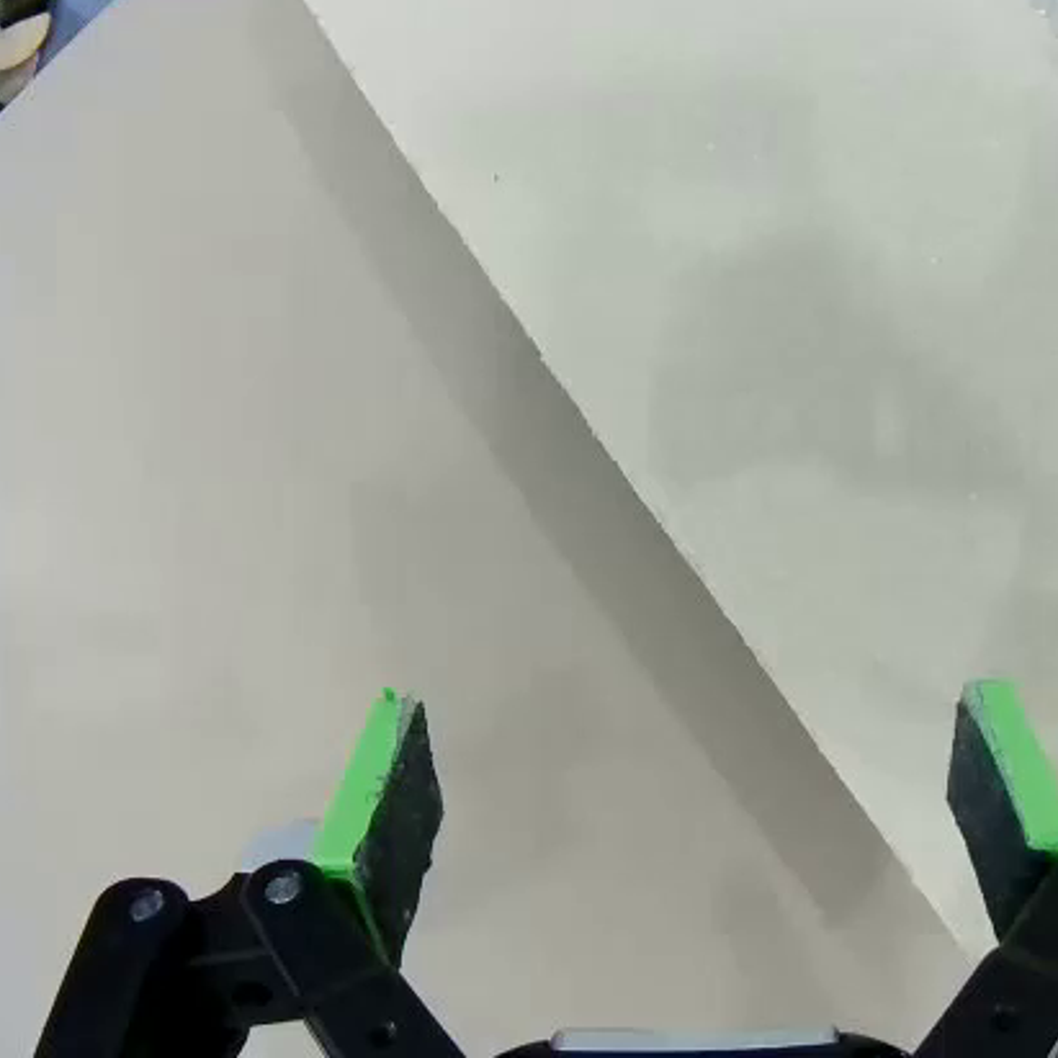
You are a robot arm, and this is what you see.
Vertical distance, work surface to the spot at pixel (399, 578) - 0.0 inches
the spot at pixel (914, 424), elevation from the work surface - 2.6 inches
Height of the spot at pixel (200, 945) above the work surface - 6.2 inches
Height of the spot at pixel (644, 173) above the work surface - 2.3 inches
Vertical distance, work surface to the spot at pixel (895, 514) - 2.3 inches
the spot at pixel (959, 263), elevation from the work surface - 3.1 inches
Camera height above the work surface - 9.5 inches
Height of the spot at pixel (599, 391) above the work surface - 1.5 inches
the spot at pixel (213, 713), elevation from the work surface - 0.0 inches
